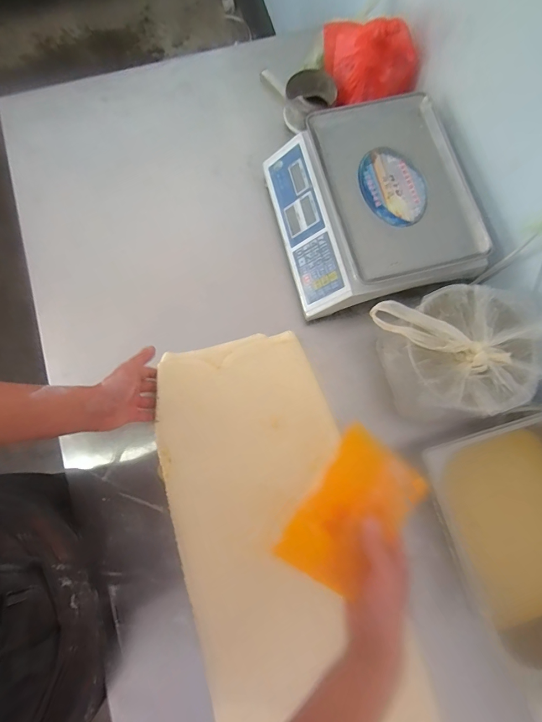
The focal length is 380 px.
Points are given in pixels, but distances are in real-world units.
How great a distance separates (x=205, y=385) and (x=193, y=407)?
0.046m

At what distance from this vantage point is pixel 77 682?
1.524 ft

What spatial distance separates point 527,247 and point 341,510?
50.5 cm

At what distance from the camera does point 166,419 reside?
68.5 cm

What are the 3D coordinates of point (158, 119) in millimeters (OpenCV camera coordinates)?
(-251, -540, 840)

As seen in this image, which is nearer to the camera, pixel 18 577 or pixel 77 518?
pixel 18 577

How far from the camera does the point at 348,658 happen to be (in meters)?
0.379

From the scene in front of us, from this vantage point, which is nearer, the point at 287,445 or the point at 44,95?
the point at 287,445

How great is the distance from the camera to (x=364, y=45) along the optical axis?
2.146ft

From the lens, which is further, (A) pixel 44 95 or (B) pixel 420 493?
(A) pixel 44 95

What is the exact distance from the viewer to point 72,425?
49.6cm

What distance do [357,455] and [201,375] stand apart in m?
0.320

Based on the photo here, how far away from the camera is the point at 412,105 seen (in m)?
0.669

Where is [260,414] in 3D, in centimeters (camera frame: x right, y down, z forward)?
(-1.9, 10.2, 71.0)

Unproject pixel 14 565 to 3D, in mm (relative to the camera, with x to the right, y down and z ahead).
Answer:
(-270, 215, 395)

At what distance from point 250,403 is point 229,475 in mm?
142

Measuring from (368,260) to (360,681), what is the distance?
0.542 metres

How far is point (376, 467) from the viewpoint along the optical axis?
471 millimetres

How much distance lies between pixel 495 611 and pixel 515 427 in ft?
0.938

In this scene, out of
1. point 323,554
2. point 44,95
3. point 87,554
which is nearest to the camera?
point 323,554

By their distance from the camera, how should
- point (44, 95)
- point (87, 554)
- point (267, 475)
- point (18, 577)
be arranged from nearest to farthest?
1. point (18, 577)
2. point (87, 554)
3. point (267, 475)
4. point (44, 95)

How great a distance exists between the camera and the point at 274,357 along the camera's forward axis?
27.14 inches

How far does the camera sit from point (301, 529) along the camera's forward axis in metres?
0.482
